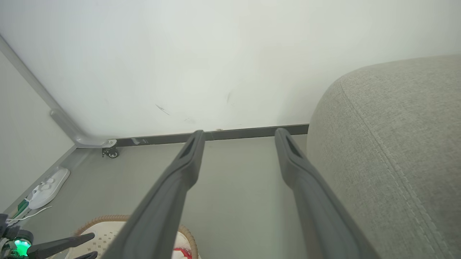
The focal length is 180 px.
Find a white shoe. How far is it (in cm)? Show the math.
Pixel: (45, 191)
Opposite edges: (42, 182), (55, 195)
Span in pixels = √((55 − 42)² + (195 − 182)²) = 18 px
True span ≈ 6.8 cm
Distance = focal length × true span ÷ span in pixels = 180 × 6.8 ÷ 18 = 68.0 cm
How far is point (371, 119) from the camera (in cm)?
19.2
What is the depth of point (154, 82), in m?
0.569
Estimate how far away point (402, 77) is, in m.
0.210
